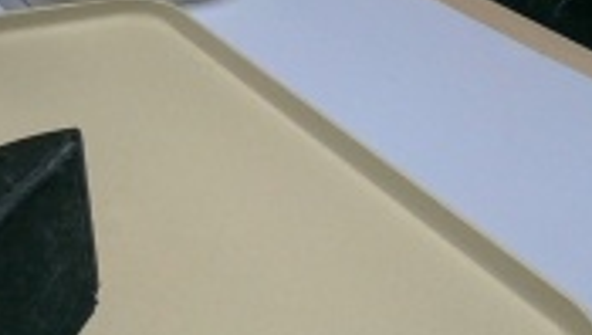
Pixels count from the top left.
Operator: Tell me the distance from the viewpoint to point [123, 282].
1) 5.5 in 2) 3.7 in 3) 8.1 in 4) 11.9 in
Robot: 4
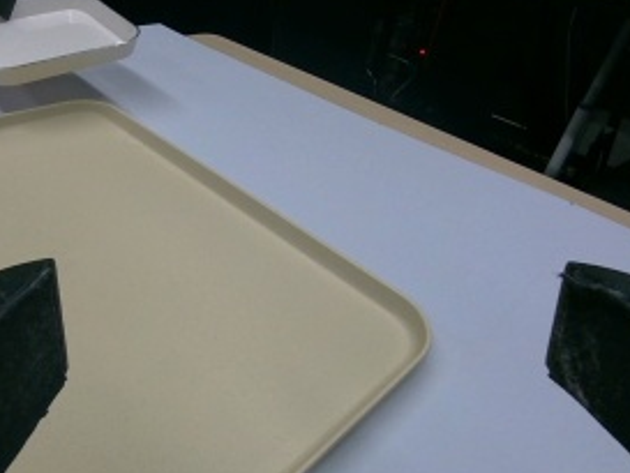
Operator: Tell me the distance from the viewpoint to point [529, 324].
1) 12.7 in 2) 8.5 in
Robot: 1
